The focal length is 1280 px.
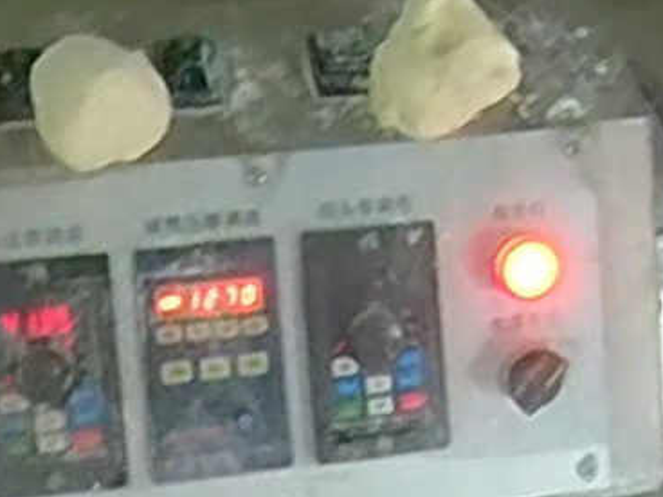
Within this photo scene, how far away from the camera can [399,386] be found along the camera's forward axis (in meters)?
0.56

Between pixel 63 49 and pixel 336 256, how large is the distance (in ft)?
0.47

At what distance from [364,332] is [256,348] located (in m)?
0.05

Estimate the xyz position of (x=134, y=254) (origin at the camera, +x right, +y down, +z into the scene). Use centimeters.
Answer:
(-8.2, 0.2, 53.9)

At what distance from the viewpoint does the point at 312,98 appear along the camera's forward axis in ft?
1.84

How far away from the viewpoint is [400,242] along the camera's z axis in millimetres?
553

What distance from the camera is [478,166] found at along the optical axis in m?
0.56

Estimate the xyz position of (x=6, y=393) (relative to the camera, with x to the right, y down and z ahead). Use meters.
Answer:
(-0.134, 0.059, 0.541)

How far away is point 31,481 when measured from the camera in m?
0.55

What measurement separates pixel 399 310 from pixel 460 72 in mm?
106

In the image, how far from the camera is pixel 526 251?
54.5 centimetres

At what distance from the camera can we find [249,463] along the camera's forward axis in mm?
555

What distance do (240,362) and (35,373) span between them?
8.4 centimetres

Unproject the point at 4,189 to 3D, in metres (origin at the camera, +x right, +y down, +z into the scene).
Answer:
(-0.133, -0.024, 0.531)

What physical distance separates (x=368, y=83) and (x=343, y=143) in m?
0.03

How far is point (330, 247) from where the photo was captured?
547 mm

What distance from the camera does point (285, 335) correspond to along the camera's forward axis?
55.1 cm

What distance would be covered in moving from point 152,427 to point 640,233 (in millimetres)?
231
